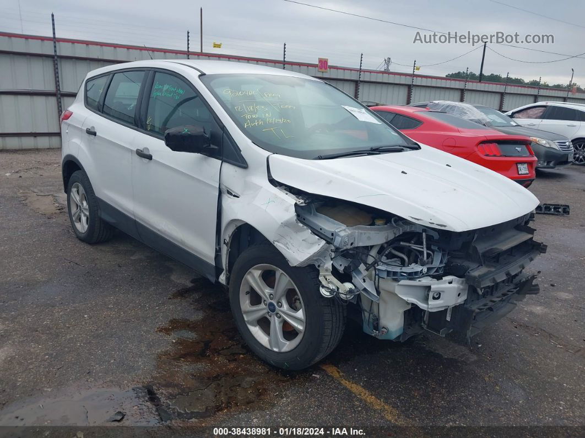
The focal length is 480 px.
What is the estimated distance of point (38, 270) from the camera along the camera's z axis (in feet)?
14.4

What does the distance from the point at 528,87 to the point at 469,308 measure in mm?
24835

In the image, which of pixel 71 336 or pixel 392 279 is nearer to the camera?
pixel 392 279

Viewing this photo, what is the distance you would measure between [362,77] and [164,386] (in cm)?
1578

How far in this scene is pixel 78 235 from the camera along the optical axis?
16.8 feet

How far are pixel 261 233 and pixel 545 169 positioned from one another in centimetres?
1130

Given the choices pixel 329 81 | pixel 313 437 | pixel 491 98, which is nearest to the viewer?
pixel 313 437

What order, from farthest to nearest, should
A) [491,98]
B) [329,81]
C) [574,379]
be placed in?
[491,98] > [329,81] > [574,379]

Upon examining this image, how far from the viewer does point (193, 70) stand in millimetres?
3629

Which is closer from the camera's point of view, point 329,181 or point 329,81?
point 329,181

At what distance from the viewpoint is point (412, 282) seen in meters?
2.49

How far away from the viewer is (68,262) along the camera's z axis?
4.59m

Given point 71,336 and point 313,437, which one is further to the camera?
point 71,336

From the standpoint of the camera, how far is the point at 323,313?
264 cm

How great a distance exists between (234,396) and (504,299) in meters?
1.71

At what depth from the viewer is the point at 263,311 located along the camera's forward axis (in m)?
3.01

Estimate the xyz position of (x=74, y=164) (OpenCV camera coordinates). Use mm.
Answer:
(-2281, -571, 5004)

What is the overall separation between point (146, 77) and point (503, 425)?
11.8 ft

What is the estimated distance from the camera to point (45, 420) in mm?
2465

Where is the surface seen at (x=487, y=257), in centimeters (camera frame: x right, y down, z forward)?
(110, 22, 270)

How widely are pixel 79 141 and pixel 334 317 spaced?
338 cm

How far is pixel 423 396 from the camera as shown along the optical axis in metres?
2.82

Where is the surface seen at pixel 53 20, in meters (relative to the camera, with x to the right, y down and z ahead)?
(-5.65, -4.68, 11.27)
